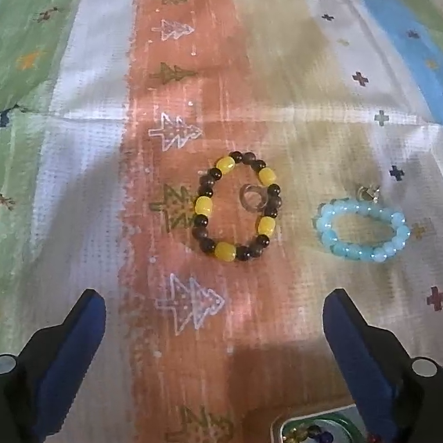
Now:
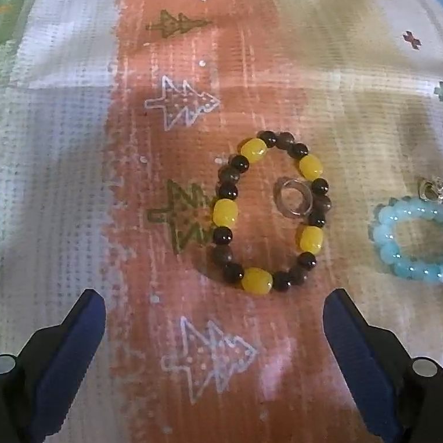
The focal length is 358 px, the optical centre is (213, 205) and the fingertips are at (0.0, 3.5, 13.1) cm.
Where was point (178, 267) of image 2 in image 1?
[169, 240]
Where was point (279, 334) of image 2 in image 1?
[242, 290]
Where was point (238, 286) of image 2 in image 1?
[211, 255]
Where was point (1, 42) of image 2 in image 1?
[39, 81]
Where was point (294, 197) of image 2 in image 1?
[255, 198]
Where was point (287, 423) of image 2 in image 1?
[248, 358]
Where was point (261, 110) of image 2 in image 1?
[233, 137]
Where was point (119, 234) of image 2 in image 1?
[129, 218]
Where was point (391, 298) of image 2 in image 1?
[330, 270]
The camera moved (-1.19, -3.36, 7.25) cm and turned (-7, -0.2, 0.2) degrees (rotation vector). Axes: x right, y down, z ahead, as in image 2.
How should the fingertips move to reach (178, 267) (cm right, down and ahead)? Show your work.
Same point in image 1: (169, 240)
Lens distortion: small
With the camera's turn undone = (169, 240) rotated by (7, 0.2, -0.2) degrees = (171, 196)
Shift in y = 196 - 267 = -71 px
Pixels from centre = 196 - 205 = -9 px
Depth = (focal length × move down - pixels from centre × move ahead) / shift = (358 × (-3.36) - (-9) × 7.25) / (-71) = (-1202.88 - (-65.25)) / (-71) = -1137.63 / (-71) = 16.0 cm
Right of the camera = (x - centre x) × depth / focal length = (178 - 213) × 16.0 / 358 = -1.6 cm
Down from the camera = (y - centre y) × depth / focal length = (267 - 205) × 16.0 / 358 = 2.8 cm
Offset = (right, down, depth) - fingertips = (-1.6, 2.8, 16.0) - (0.0, 3.5, 13.1) = (-1.6, -0.7, 2.9) cm
Would the fingertips close on that exact spot? no
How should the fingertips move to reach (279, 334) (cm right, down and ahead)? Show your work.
Same point in image 1: (242, 290)
Lens distortion: small
With the camera's turn undone = (242, 290) rotated by (7, 0.2, -0.2) degrees = (243, 245)
Shift in y = 245 - 334 = -89 px
Pixels from centre = 245 - 205 = 40 px
Depth = (focal length × move down - pixels from centre × move ahead) / shift = (358 × (-3.36) - 40 × 7.25) / (-89) = (-1202.88 - 290) / (-89) = -1492.88 / (-89) = 16.8 cm
Right of the camera ≈ 3.3 cm
Down from the camera ≈ 6.4 cm
Offset = (right, down, depth) - fingertips = (3.3, 6.4, 16.8) - (0.0, 3.5, 13.1) = (3.3, 2.9, 3.7) cm
Would the fingertips close on that exact spot? no
